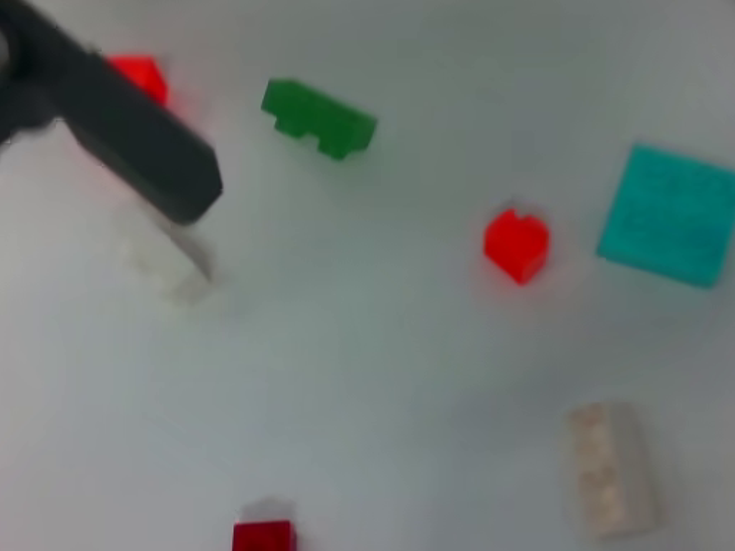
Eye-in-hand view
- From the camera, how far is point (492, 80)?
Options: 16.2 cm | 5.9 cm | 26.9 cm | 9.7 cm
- 26.9 cm
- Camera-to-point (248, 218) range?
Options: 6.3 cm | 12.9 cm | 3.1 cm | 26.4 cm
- 26.4 cm
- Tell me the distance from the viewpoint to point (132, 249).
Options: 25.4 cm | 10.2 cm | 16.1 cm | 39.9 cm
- 25.4 cm
